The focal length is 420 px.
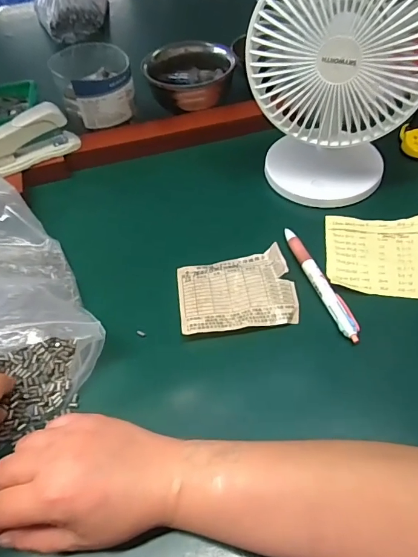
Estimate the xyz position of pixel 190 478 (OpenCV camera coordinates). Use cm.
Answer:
(-1.1, 12.4, 25.9)

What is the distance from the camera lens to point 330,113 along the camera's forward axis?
406mm

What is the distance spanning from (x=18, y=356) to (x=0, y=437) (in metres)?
0.071

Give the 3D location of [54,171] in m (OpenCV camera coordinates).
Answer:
(-0.194, -0.134, 0.539)

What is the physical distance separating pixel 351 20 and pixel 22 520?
0.457m

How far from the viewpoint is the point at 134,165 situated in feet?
1.863

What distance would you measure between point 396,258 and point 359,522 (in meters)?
0.263

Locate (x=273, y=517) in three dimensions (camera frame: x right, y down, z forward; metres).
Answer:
(0.038, 0.142, 0.246)

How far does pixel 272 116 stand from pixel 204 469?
13.07 inches

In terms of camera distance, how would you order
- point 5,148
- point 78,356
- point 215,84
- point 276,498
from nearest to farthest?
point 276,498
point 78,356
point 5,148
point 215,84

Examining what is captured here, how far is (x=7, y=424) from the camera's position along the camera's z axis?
0.334 m

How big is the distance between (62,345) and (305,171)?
333 mm

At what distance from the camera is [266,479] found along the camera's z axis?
0.251 meters

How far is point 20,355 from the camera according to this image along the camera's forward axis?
37.4cm

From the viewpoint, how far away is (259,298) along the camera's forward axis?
15.17 inches

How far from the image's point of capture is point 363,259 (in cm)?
41.8

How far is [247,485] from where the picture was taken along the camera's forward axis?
252mm

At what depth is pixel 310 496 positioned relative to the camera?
244 mm

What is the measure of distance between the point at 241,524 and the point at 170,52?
0.572m

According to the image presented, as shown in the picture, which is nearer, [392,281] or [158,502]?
[158,502]

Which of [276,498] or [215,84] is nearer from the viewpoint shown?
[276,498]

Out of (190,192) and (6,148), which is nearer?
(6,148)

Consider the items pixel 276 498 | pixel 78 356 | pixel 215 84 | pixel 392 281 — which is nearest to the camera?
pixel 276 498
